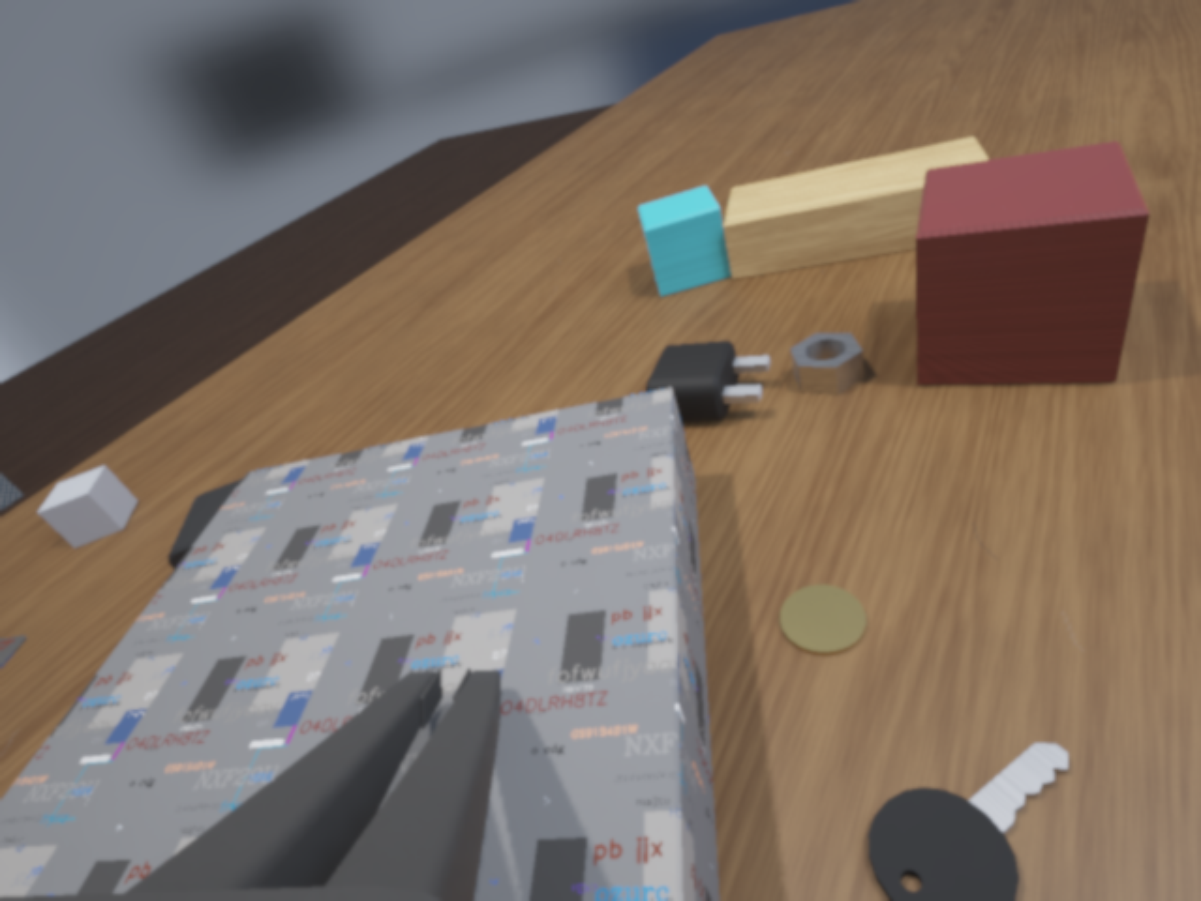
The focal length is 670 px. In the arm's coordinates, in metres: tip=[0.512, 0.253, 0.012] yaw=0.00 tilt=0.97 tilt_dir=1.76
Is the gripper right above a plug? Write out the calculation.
Plug: pixel (706, 378)
Where the gripper would land, going straight down: (465, 698)
Error right in the picture ≈ 0.076 m
Error up in the picture ≈ 0.143 m
Picture right, in the arm's axes = (cos(yaw), sin(yaw)) = (cos(0.00), sin(0.00)) = (1.000, 0.000)
Picture up, in the arm's axes = (-sin(yaw), cos(yaw)) = (0.000, 1.000)
Move = error right × picture right + error up × picture up = 0.076 × (1.000, 0.000) + 0.143 × (0.000, 1.000) = (0.076, 0.143) m
Goal = tip + move = (0.512, 0.253) + (0.076, 0.143) = (0.588, 0.396) m
Distance to move = √(0.076² + 0.143²) = 0.162 m
Lined up (within 0.02 m)? 0.162 ≥ 0.02, so no
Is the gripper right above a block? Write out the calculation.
Block: pixel (1027, 267)
Where the gripper would land, going straight down: (465, 698)
Error right in the picture ≈ 0.185 m
Error up in the picture ≈ 0.118 m
Picture right, in the arm's axes = (cos(yaw), sin(yaw)) = (cos(0.00), sin(0.00)) = (1.000, 0.000)
Picture up, in the arm's axes = (-sin(yaw), cos(yaw)) = (0.000, 1.000)
Move = error right × picture right + error up × picture up = 0.185 × (1.000, 0.000) + 0.118 × (0.000, 1.000) = (0.185, 0.118) m
Goal = tip + move = (0.512, 0.253) + (0.185, 0.118) = (0.697, 0.371) m
Distance to move = √(0.185² + 0.118²) = 0.219 m
Lined up (within 0.02 m)? 0.219 ≥ 0.02, so no
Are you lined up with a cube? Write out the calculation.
Cube: pixel (685, 241)
Where the gripper would land, going straight down: (465, 698)
Error right in the picture ≈ 0.086 m
Error up in the picture ≈ 0.277 m
Picture right, in the arm's axes = (cos(yaw), sin(yaw)) = (cos(0.00), sin(0.00)) = (1.000, 0.000)
Picture up, in the arm's axes = (-sin(yaw), cos(yaw)) = (0.000, 1.000)
Move = error right × picture right + error up × picture up = 0.086 × (1.000, 0.000) + 0.277 × (0.000, 1.000) = (0.086, 0.277) m
Goal = tip + move = (0.512, 0.253) + (0.086, 0.277) = (0.598, 0.530) m
Distance to move = √(0.086² + 0.277²) = 0.290 m
Lined up (within 0.02 m)? 0.290 ≥ 0.02, so no
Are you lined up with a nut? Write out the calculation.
Nut: pixel (832, 370)
Where the gripper would land, going straight down: (465, 698)
Error right in the picture ≈ 0.125 m
Error up in the picture ≈ 0.141 m
Picture right, in the arm's axes = (cos(yaw), sin(yaw)) = (cos(0.00), sin(0.00)) = (1.000, 0.000)
Picture up, in the arm's axes = (-sin(yaw), cos(yaw)) = (0.000, 1.000)
Move = error right × picture right + error up × picture up = 0.125 × (1.000, 0.000) + 0.141 × (0.000, 1.000) = (0.125, 0.141) m
Goal = tip + move = (0.512, 0.253) + (0.125, 0.141) = (0.637, 0.394) m
Distance to move = √(0.125² + 0.141²) = 0.188 m
Lined up (within 0.02 m)? 0.188 ≥ 0.02, so no
